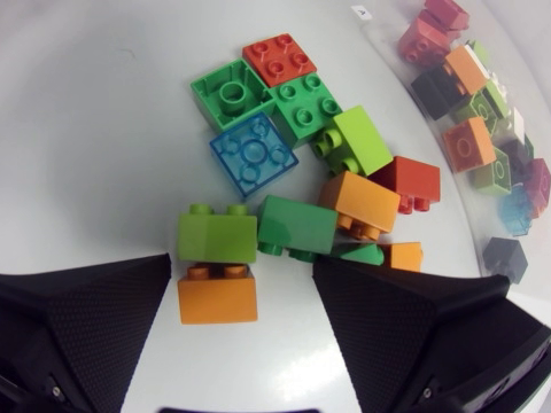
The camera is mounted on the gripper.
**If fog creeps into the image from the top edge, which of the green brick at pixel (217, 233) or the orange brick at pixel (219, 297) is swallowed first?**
the green brick

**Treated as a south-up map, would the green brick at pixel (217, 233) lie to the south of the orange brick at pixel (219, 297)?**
yes

